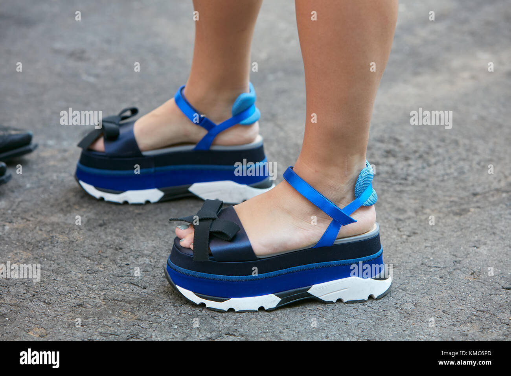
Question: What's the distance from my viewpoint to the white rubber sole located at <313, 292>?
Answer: 85.1 centimeters

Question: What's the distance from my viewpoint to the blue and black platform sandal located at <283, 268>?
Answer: 84.1 centimeters

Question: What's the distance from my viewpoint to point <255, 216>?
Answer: 84.8 centimeters

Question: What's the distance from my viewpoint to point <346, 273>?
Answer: 85.1 centimeters

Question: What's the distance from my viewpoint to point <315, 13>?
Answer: 75.6 centimeters

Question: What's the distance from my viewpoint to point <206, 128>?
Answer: 105.2 centimeters

